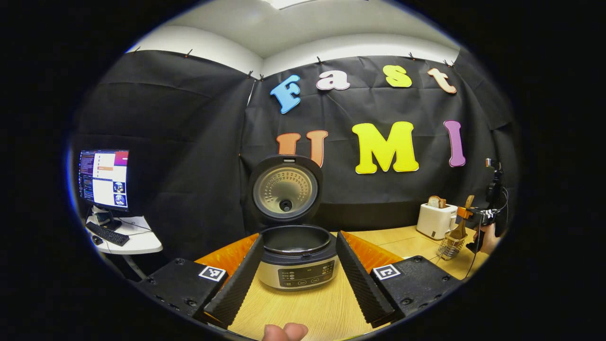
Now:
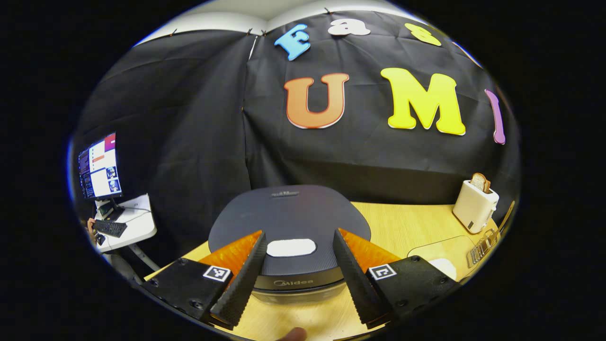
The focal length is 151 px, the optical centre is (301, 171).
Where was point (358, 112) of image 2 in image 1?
[333, 164]
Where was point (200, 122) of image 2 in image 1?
[203, 161]
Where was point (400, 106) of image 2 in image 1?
[365, 156]
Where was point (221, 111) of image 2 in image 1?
[221, 154]
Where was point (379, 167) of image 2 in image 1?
[350, 204]
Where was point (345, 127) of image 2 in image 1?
[323, 176]
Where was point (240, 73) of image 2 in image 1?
[239, 119]
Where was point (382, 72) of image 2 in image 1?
[353, 128]
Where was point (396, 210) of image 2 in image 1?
[367, 235]
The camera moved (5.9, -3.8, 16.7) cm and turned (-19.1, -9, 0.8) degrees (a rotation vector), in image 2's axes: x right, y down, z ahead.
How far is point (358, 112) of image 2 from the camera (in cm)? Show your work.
Match in image 1: (333, 164)
Lens distortion: too large to triangulate
Estimated depth ≈ 50.4 cm
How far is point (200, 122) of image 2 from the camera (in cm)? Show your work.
Match in image 1: (203, 161)
Lens distortion: too large to triangulate
Estimated depth ≈ 62.9 cm
